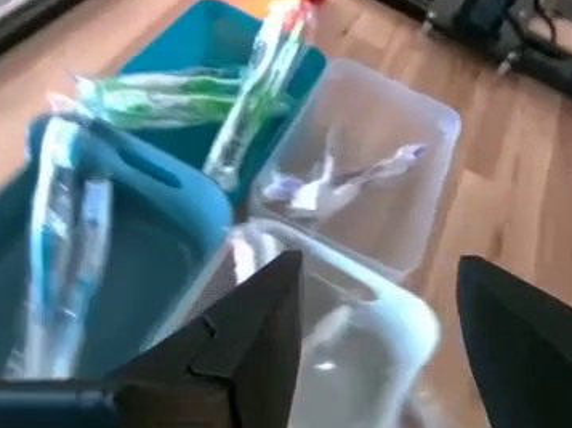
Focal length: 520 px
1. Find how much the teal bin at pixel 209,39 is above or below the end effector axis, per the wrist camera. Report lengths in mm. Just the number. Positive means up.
+27
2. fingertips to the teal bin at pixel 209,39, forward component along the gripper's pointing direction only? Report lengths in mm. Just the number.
401
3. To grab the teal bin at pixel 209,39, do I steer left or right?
left
